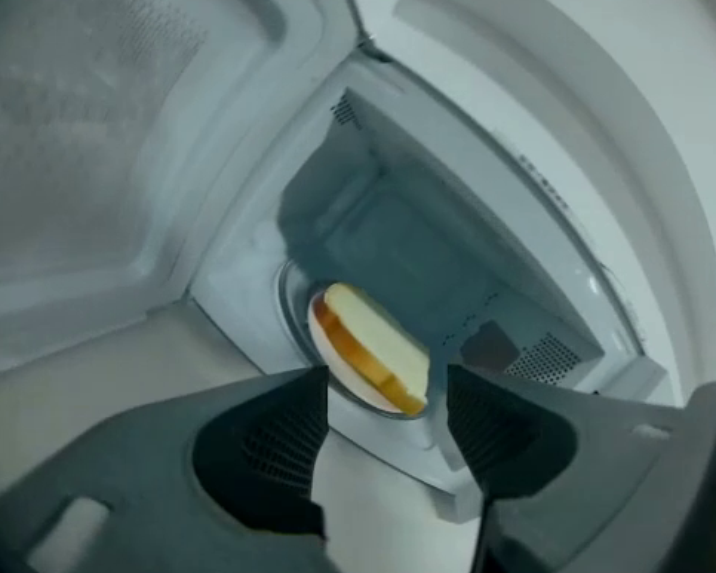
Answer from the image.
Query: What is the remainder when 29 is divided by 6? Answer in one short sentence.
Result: The remainder is 5.
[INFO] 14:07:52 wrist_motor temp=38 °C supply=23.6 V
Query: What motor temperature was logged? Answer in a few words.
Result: 38 °C
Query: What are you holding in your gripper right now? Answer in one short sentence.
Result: I'm not holding anything; my gripper is open and empty.
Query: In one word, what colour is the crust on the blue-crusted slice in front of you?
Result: Brown
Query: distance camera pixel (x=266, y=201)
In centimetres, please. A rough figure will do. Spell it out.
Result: sixteen centimetres
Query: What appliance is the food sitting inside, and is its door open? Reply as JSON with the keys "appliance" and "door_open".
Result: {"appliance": "microwave", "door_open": true}
